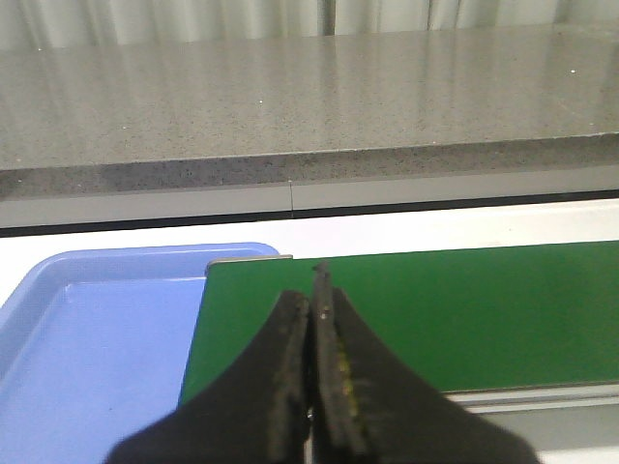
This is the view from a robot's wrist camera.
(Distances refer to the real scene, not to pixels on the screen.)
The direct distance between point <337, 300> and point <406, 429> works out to 1.8 inches.
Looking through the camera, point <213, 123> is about 26.1 inches away.
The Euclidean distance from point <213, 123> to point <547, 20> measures 33.4 inches.
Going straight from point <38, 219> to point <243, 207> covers 10.2 inches.
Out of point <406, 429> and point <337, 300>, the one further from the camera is point <337, 300>.
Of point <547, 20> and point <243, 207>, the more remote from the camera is point <547, 20>.
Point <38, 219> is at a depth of 24.0 inches.
